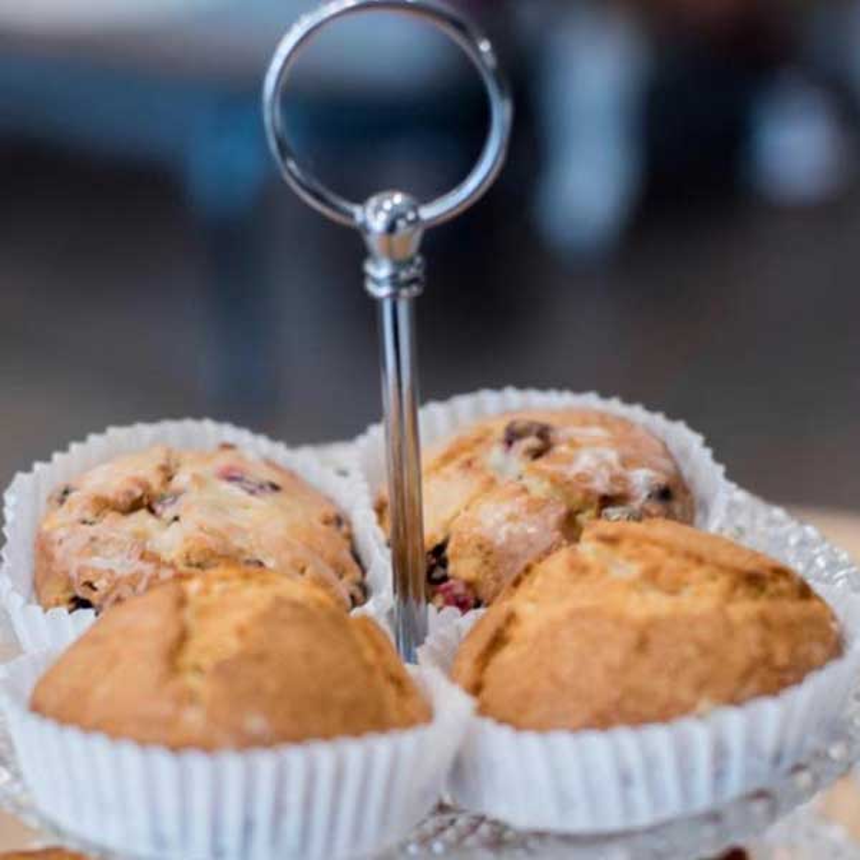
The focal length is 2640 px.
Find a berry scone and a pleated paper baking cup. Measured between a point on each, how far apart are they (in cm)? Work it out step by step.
Berry scone: at (187, 528), depth ≈ 52.8 cm
Pleated paper baking cup: at (551, 400), depth ≈ 60.9 cm
Offset across the image ≈ 8.1 cm
Depth offset = 60.9 − 52.8 = 8.1 cm
Total distance = √(offset across the image² + depth offset²) = √(8.1² + 8.1²) = 11.5 cm
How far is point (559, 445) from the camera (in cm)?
56.1
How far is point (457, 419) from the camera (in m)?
0.613
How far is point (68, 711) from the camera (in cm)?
44.5
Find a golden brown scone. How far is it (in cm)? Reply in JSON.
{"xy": [230, 668], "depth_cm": 43.7}
